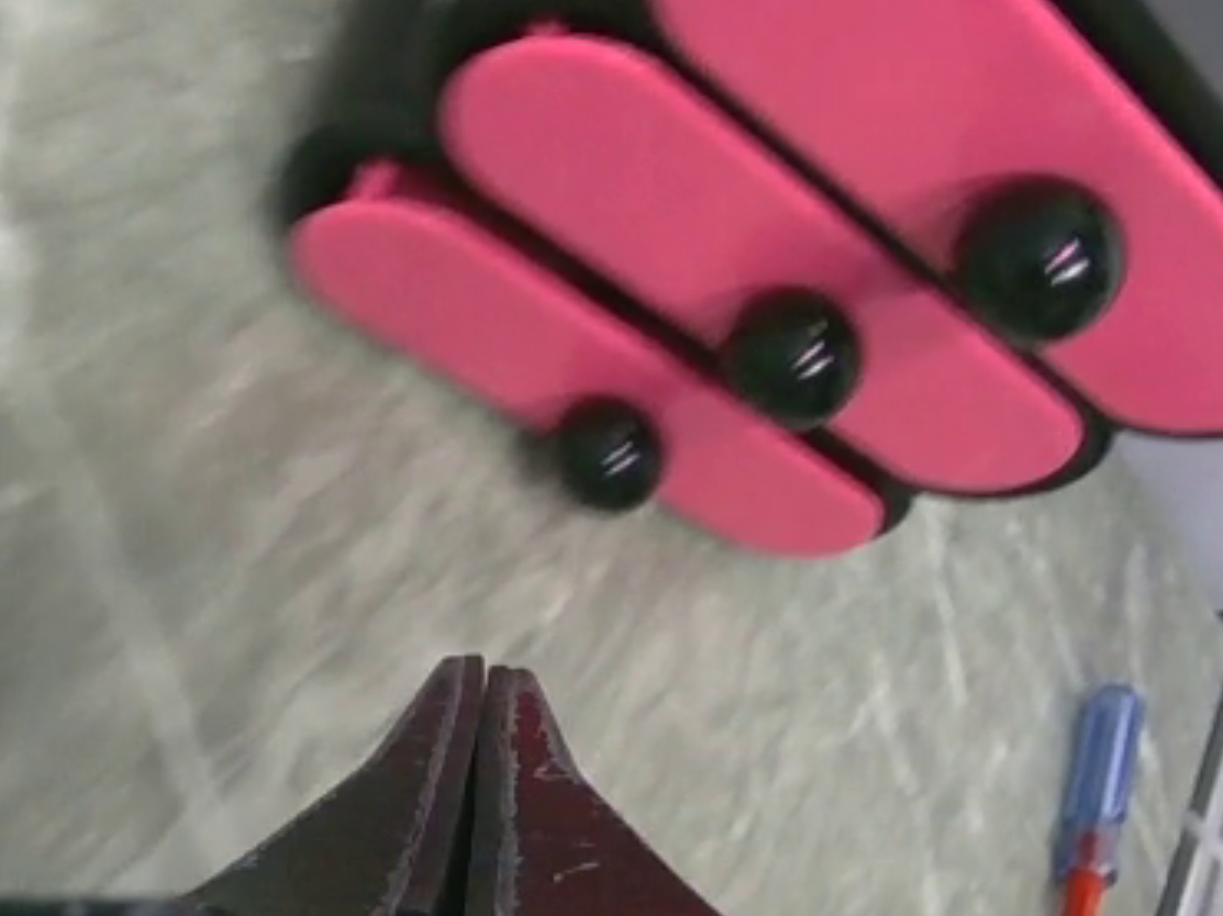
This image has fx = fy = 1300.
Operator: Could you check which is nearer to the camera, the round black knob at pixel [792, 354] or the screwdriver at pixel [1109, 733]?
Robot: The round black knob
